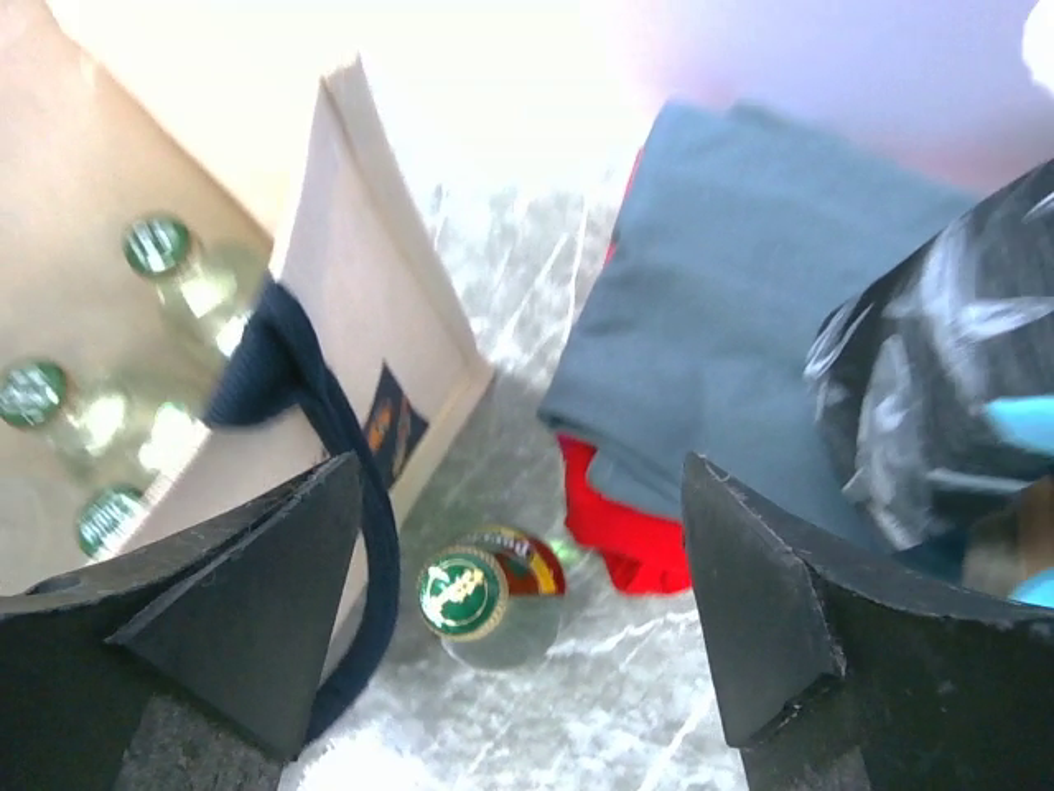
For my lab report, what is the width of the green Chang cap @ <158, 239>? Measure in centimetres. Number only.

2.7

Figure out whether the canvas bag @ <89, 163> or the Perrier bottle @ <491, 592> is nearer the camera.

Perrier bottle

